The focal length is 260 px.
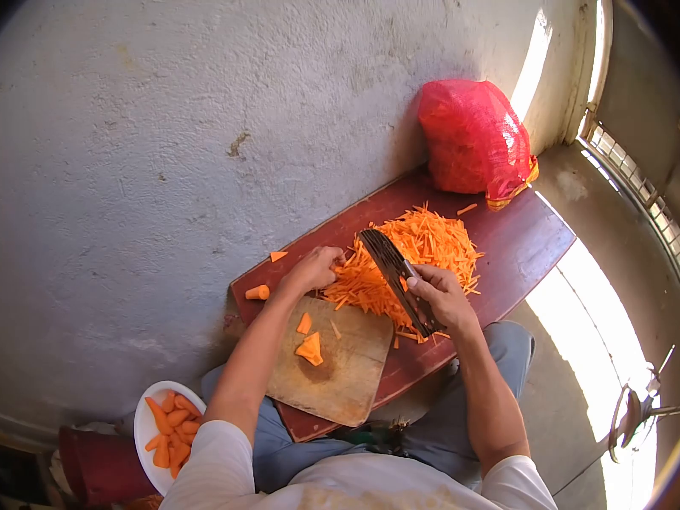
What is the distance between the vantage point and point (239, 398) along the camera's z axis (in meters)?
0.33

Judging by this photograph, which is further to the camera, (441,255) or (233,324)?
(233,324)

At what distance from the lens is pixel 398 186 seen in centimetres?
67.4

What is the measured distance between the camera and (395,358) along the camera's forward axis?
0.49 metres

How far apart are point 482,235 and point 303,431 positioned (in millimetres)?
599

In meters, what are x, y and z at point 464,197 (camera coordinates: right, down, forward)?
(0.327, -0.153, 0.620)

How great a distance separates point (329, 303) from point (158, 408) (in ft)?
1.94

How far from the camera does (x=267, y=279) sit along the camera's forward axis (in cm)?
63.8

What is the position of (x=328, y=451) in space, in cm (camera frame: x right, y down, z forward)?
(-1.8, 40.6, 42.8)

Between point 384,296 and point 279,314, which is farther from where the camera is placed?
point 384,296

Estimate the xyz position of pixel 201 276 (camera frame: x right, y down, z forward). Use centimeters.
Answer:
(-35.5, 5.4, 60.0)

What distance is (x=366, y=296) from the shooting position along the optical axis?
516 millimetres

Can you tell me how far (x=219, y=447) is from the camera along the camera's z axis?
225mm

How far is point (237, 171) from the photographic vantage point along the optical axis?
0.46m

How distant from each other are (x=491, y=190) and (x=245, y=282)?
641 millimetres

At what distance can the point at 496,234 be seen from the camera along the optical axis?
1.826 ft

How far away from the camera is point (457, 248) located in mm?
527

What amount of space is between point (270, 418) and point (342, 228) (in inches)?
18.96

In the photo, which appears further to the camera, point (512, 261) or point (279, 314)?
point (512, 261)

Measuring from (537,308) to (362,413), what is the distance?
0.84 m

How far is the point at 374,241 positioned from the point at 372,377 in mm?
259
